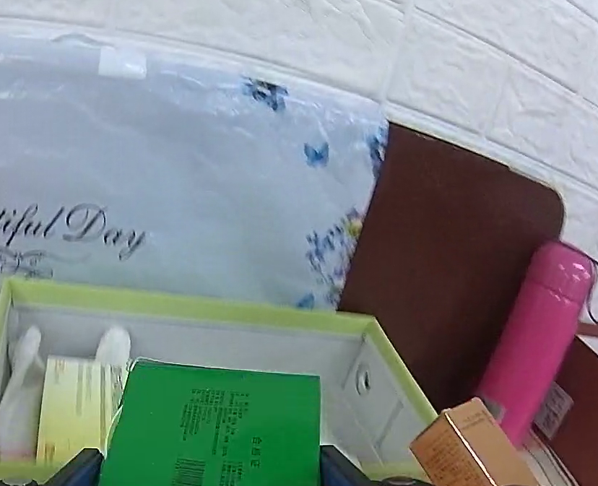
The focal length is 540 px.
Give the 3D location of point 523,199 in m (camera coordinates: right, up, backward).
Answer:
(0.197, 0.043, -0.441)

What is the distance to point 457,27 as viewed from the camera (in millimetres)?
386

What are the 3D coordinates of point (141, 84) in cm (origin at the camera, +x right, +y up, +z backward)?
(-9.4, 10.1, -31.5)

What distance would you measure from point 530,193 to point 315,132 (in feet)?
0.69

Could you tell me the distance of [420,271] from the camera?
0.43 m

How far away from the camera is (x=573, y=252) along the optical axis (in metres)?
0.43

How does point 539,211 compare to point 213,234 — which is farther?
point 539,211

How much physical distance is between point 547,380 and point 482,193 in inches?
6.90

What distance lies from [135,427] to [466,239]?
0.36 m

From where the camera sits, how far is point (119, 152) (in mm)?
326

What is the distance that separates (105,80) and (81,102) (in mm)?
20

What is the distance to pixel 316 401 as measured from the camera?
14.5 cm

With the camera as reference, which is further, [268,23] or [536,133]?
[536,133]

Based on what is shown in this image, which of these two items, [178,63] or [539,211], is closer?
[178,63]

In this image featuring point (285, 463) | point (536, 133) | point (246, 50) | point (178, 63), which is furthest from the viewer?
point (536, 133)

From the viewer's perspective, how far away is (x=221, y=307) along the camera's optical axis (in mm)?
375

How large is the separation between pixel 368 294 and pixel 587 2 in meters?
0.34

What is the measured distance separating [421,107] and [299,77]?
10.1 cm

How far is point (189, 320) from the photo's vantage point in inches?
14.59

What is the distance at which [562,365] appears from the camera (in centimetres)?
49.6

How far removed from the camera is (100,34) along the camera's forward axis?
31.5cm

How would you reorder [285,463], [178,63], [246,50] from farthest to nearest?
[246,50]
[178,63]
[285,463]

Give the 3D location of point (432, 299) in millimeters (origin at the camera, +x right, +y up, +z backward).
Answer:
(115, -45, -449)
